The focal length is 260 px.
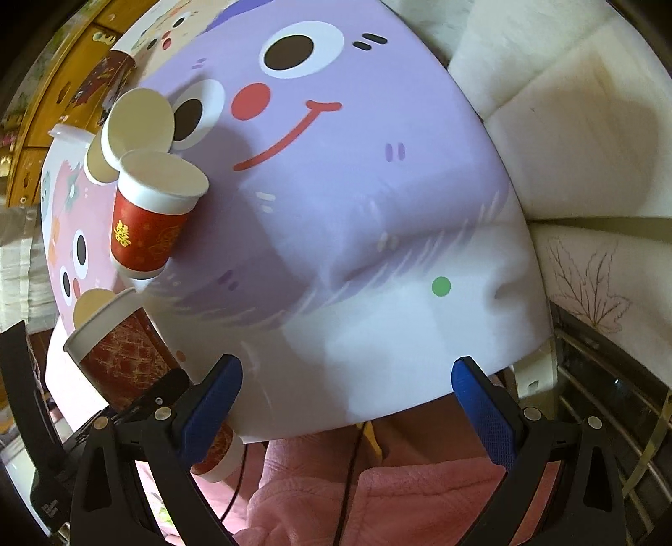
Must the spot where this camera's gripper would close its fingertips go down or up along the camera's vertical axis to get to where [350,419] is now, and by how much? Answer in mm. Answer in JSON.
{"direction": "down", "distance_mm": 55}

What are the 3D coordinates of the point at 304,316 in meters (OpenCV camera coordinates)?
(-0.020, 0.018, 0.149)

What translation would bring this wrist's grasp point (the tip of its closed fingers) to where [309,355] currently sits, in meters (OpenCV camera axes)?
(-0.020, 0.006, 0.024)

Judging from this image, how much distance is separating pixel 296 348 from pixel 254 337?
0.089 feet

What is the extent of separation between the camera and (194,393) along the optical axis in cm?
7.7

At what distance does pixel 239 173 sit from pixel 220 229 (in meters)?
0.035

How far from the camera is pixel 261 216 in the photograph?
0.139m

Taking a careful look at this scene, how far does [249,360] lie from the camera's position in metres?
0.157

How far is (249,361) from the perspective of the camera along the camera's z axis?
0.157m

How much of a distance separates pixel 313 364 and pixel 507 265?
134 millimetres

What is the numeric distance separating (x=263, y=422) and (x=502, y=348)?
17.6cm

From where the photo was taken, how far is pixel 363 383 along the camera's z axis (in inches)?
6.10

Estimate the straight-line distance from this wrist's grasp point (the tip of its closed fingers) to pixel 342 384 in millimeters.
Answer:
37

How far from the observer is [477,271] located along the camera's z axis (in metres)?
0.137

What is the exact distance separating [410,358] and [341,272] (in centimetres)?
6.7

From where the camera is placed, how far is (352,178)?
0.131 m

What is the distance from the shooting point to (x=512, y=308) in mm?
140

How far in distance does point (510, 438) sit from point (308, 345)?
0.119m

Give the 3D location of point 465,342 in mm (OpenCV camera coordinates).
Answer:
(78, 36, 146)

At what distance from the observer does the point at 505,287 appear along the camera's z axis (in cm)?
13.7

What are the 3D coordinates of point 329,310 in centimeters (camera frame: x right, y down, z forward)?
(-0.6, 1.4, 14.7)

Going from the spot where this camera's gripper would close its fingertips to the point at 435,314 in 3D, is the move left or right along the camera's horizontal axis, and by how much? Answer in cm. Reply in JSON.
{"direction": "right", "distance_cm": 5.4}
